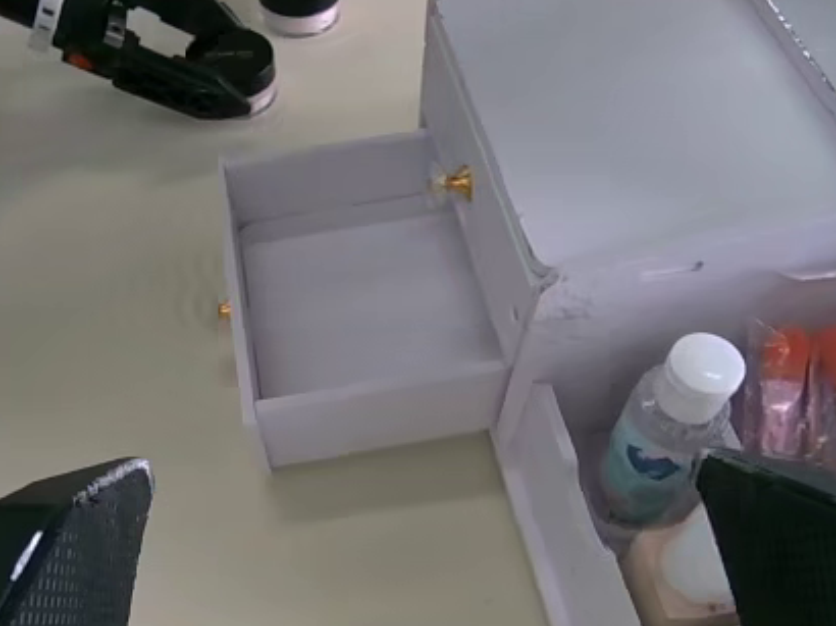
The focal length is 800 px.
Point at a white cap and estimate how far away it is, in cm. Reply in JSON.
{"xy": [704, 370], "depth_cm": 26.6}
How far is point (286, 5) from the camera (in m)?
0.515
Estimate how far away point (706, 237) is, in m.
0.276
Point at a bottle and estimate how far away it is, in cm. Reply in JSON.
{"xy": [677, 410], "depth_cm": 27.2}
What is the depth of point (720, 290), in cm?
29.7
